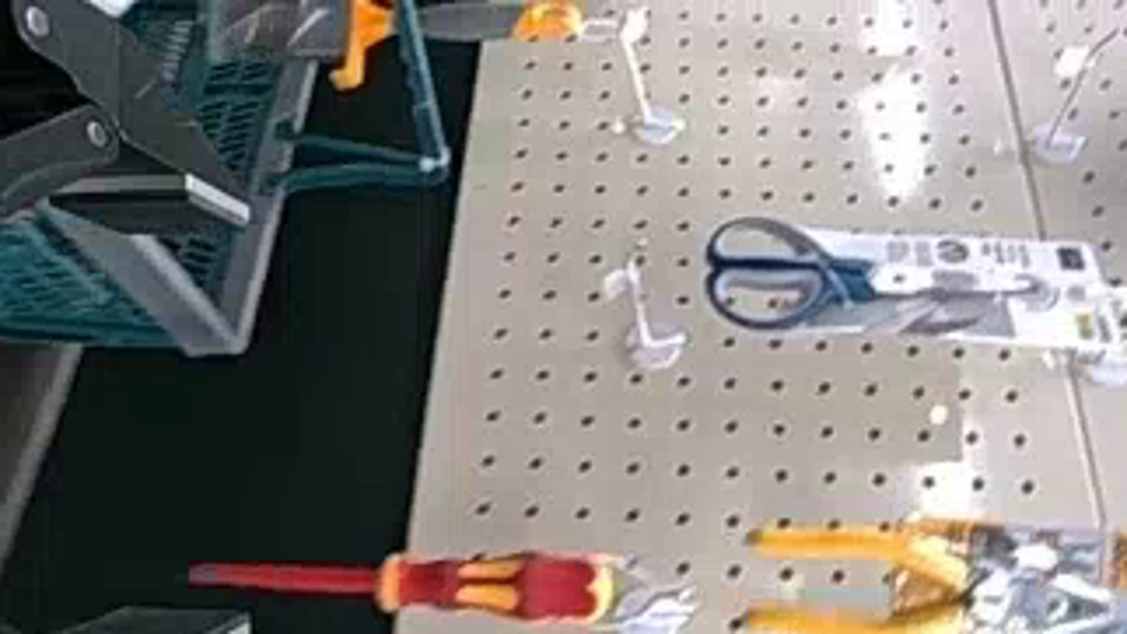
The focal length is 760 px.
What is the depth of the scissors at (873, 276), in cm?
40.2
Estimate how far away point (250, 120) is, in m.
0.534
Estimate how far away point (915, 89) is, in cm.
56.3
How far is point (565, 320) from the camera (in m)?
0.489
